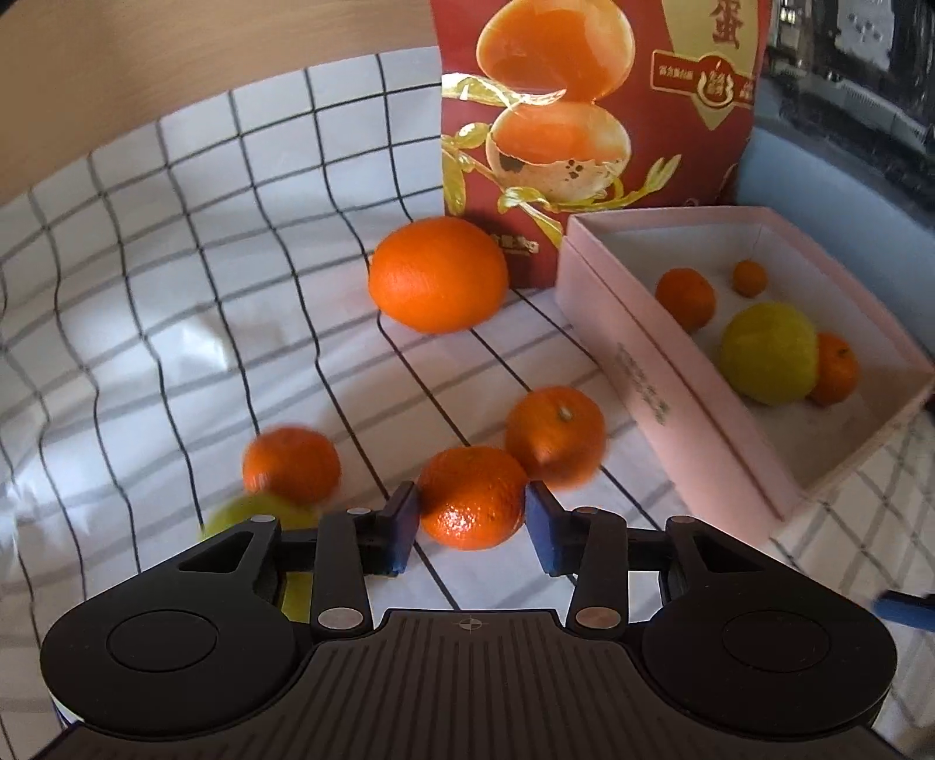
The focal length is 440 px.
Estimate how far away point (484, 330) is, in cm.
27.0
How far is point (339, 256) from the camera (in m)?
0.24
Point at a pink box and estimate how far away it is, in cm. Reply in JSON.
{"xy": [745, 463], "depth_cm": 14.3}
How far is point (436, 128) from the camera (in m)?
0.26
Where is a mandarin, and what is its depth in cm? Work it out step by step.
Position in the image: (436, 273)
Edges: (368, 284), (506, 267)
Size in pixels = √((506 − 368)² + (284 − 267)²) = 139 px
Actual size ≈ 7.7 cm
Depth = focal length × actual size / size in pixels = 440 × 7.7 / 139 = 24.4 cm
